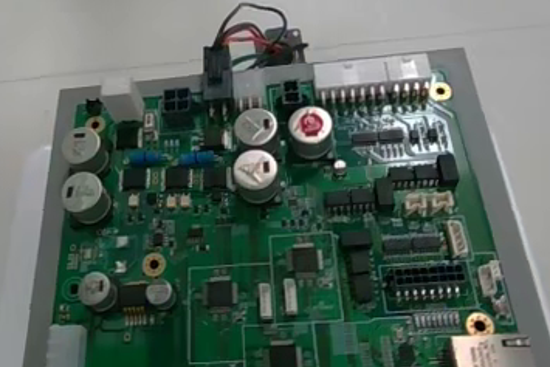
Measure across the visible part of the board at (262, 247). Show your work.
Actual size ≈ 17.2 cm
Endpoints: (59, 255), (493, 239)
Size in the image = √((493 − 59)² + (255 − 239)²) = 434 px
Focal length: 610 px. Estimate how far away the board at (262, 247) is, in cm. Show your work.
Distance = focal length × actual size / size in the image = 610 × 17.2 / 434 = 24.2 cm
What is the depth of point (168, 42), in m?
0.494
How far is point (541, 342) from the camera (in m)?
0.203
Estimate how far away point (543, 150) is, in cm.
39.0
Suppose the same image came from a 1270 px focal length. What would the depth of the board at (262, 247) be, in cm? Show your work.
Distance = focal length × actual size / size in the image = 1270 × 17.2 / 434 = 50.3 cm
